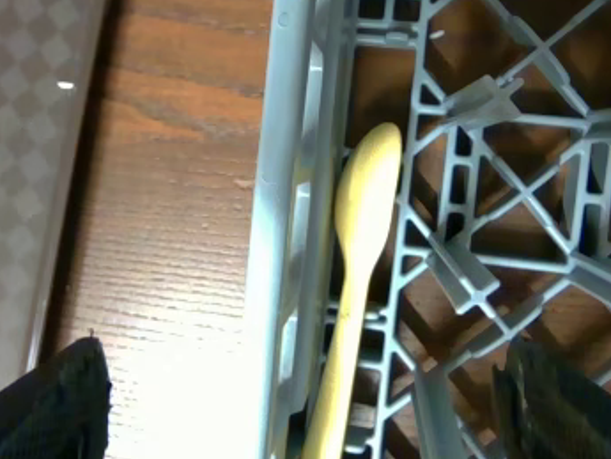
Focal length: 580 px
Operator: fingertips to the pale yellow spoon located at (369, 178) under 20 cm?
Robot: Yes.
